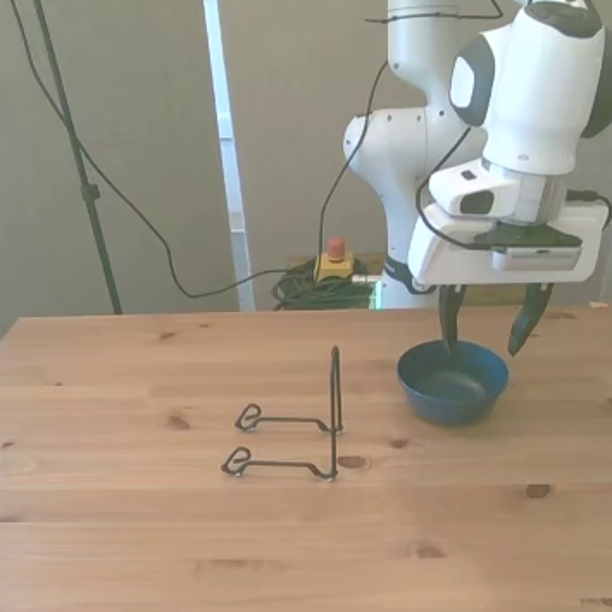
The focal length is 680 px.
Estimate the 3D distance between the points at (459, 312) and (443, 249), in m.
0.085
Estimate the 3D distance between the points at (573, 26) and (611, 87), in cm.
12.7
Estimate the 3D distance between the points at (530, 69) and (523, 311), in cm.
25.9
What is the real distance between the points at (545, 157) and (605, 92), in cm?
12.4
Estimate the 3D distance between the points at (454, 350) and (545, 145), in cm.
23.9
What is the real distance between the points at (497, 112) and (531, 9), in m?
0.085
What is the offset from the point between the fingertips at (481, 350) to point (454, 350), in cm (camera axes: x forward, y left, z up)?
-2.1, 3.5, 0.0
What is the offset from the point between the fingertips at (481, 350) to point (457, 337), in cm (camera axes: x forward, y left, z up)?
-3.1, 3.4, 1.5
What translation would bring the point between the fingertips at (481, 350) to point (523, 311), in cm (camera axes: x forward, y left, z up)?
-3.0, -3.8, 4.3
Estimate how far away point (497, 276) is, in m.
0.692
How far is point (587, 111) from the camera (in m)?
0.589
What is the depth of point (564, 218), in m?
0.668
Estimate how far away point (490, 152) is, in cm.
62.8
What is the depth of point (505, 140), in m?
0.609
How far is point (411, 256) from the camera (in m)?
0.685
